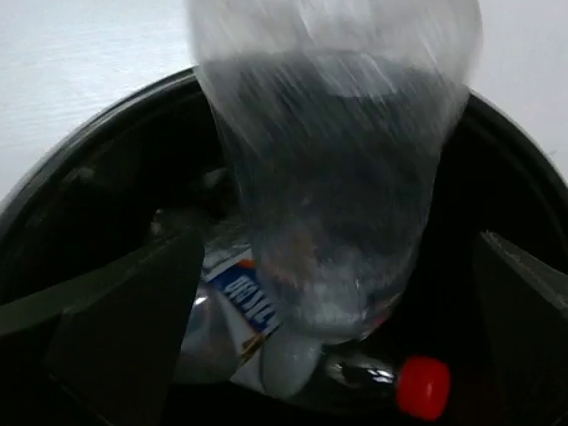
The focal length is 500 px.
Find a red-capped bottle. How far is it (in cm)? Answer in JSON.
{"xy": [422, 386], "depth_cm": 26.3}
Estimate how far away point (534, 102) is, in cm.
51.4
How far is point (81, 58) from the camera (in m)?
0.38
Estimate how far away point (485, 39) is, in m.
0.50
